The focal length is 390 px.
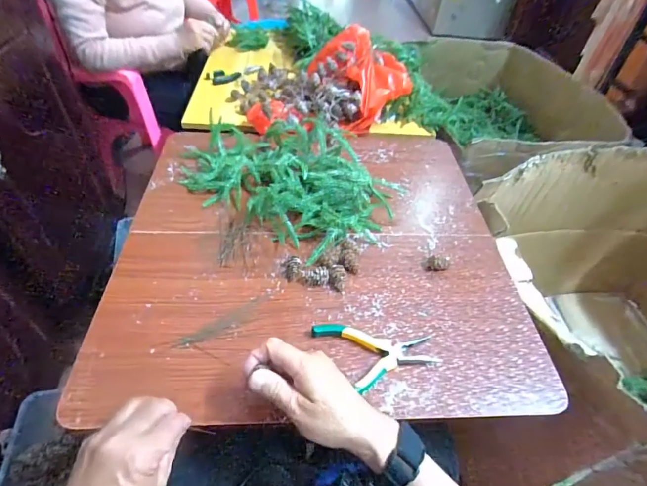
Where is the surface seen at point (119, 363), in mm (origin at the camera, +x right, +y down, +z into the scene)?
(-236, 138, 445)

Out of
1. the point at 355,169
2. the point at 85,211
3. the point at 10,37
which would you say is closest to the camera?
the point at 355,169

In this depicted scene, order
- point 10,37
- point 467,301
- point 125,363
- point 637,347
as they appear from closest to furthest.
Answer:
point 125,363
point 467,301
point 10,37
point 637,347

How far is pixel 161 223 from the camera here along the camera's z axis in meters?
0.602

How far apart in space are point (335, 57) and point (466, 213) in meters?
0.474

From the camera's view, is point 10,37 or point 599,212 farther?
point 599,212

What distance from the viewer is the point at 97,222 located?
3.113ft

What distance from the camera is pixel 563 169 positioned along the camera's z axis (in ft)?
2.917

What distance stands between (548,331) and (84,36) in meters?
1.184

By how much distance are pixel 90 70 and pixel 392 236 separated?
0.914 m

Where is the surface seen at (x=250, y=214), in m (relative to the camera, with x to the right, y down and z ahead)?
(-0.119, -0.046, 0.630)

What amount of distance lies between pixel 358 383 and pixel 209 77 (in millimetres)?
888

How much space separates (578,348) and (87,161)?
1.054 metres

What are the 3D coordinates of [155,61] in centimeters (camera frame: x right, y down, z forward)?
(-45.0, -48.4, 103.3)

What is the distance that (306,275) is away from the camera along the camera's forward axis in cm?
54.4

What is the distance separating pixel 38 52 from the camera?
763 mm

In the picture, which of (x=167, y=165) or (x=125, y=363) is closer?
(x=125, y=363)

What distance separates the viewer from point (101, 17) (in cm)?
95.6

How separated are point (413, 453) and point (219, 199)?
1.564 feet

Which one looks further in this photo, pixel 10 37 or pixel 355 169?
pixel 10 37

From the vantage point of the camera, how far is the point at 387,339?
48.9 cm

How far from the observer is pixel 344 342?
0.493 metres

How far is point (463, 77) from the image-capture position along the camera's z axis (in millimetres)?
1435
